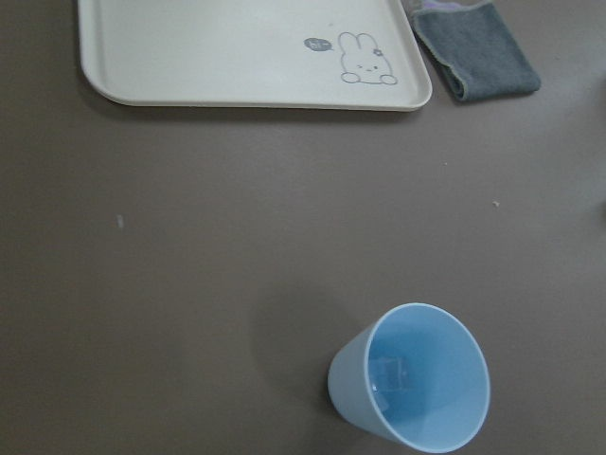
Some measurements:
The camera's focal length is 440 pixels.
Prompt: In three-dimensional space, how far apart are the spot at pixel (484, 339) and the spot at pixel (397, 26)?
Response: about 32.3 cm

Prompt: How far are the spot at pixel (145, 17) and the spot at pixel (263, 354) from each other?
Response: about 29.2 cm

Prompt: Is the spot at pixel (175, 237) more in the foreground than the spot at pixel (145, 17)?
Response: yep

